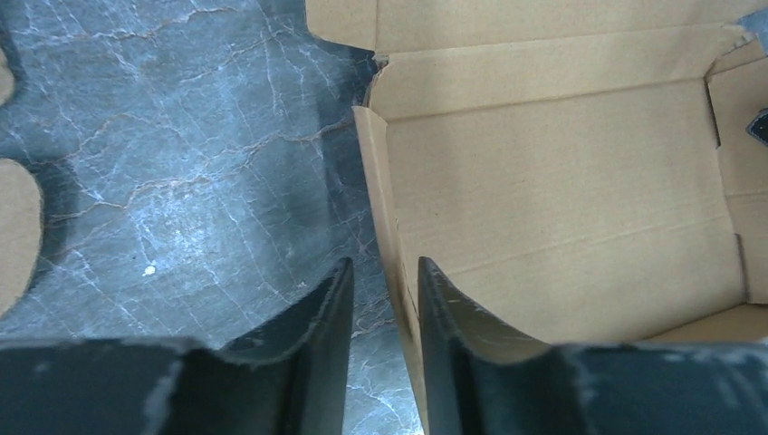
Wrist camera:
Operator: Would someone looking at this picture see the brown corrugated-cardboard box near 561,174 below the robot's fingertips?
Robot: No.
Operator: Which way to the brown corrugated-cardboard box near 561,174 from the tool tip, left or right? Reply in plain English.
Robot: Looks like right.
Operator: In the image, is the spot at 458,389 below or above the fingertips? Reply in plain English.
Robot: The spot at 458,389 appears below the fingertips in the image.
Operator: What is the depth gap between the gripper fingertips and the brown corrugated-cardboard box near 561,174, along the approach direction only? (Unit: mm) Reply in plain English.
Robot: 56 mm forward.
